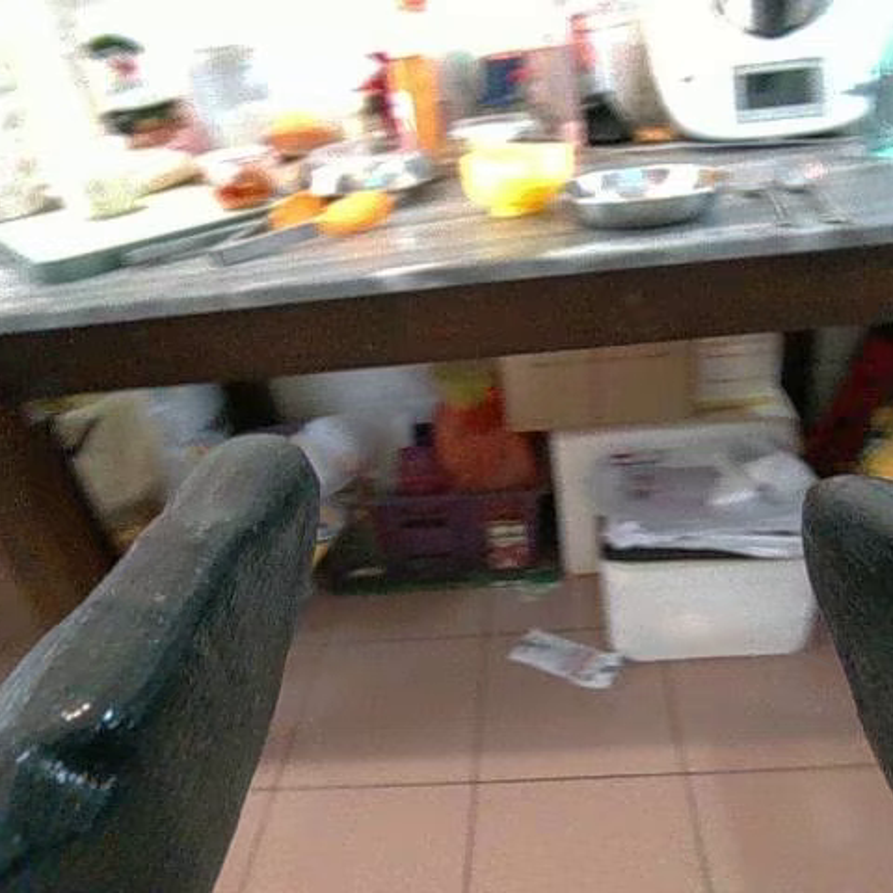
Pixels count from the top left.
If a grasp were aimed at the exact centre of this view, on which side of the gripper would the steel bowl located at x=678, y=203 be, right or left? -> right
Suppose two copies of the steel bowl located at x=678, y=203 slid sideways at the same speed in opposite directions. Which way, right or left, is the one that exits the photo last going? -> left
